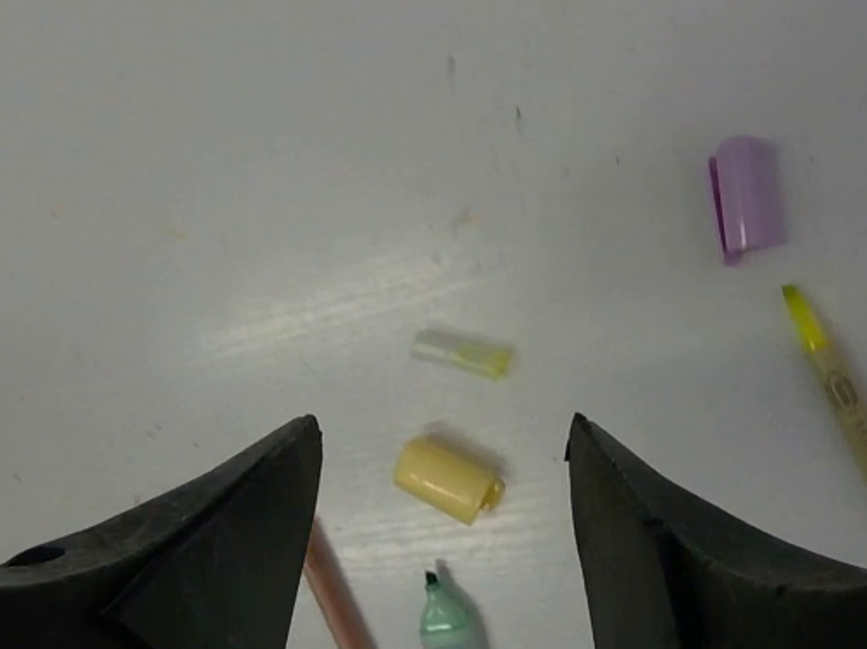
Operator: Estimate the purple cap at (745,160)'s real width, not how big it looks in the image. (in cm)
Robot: 2.4 cm
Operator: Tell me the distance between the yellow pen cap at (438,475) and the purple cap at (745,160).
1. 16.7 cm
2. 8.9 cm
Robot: 1
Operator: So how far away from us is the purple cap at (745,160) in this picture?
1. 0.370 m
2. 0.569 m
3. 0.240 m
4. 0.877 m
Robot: 3
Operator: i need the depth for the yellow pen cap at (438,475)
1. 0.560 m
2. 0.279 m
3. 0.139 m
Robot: 2
